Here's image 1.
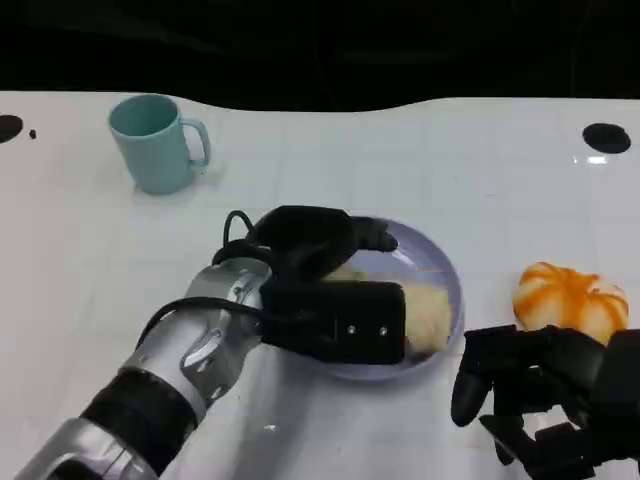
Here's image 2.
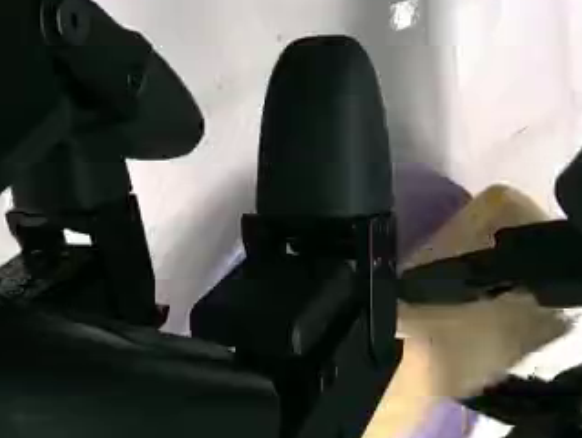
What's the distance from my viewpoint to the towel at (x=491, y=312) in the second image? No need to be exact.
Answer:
256 mm
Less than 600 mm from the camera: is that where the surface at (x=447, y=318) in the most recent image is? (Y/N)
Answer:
Y
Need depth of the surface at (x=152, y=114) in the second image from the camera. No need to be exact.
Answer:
123 mm
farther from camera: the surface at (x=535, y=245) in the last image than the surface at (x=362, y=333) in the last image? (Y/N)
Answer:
Y
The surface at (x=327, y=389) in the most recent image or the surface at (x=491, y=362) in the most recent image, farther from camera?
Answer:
The surface at (x=491, y=362) in the most recent image
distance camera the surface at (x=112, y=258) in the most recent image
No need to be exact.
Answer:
129 mm
